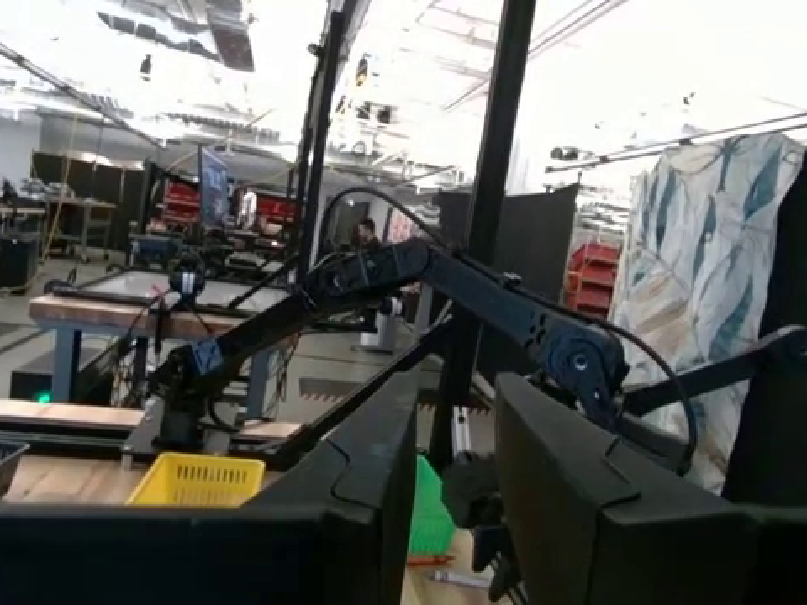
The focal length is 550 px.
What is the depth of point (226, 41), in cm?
474.8
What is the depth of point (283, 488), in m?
0.062
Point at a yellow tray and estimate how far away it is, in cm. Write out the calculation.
Location: (210, 481)
Opposite edges: (142, 480), (261, 480)
Apparent span = 261 − 142 = 119 px
True span ≈ 12.1 cm
Distance = focal length × true span ÷ apparent span = 550 × 12.1 ÷ 119 = 55.9 cm
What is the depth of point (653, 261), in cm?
231.7
